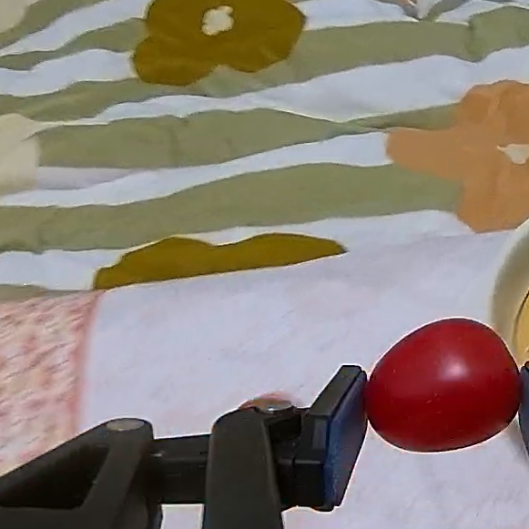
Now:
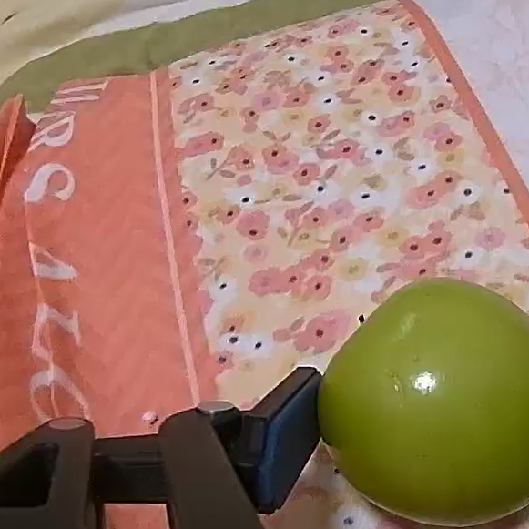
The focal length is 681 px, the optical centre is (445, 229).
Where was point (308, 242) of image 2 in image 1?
out of view
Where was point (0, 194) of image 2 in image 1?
out of view
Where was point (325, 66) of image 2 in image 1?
[23, 348]
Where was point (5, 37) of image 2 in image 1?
out of view
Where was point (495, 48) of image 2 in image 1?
[116, 363]
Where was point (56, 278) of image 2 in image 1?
out of view
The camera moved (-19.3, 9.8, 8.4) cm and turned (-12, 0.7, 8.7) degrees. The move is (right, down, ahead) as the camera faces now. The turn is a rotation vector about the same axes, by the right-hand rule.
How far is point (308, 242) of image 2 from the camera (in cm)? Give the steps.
In image 1: out of view, so can't triangulate
Depth ≈ 21.0 cm
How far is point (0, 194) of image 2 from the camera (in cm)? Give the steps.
In image 1: out of view, so can't triangulate
Depth ≈ 20.5 cm
